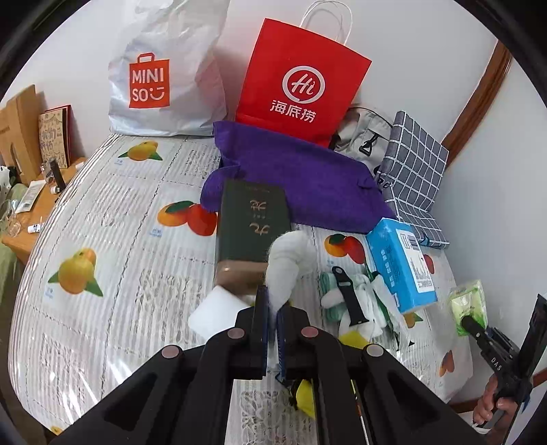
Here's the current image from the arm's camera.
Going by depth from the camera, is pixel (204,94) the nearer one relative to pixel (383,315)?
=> No.
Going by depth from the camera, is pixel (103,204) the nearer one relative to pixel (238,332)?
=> No.
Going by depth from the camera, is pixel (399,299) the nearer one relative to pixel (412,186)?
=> Yes.
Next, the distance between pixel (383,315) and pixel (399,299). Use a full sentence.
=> Between pixel (383,315) and pixel (399,299), the distance is 4.5 centimeters.
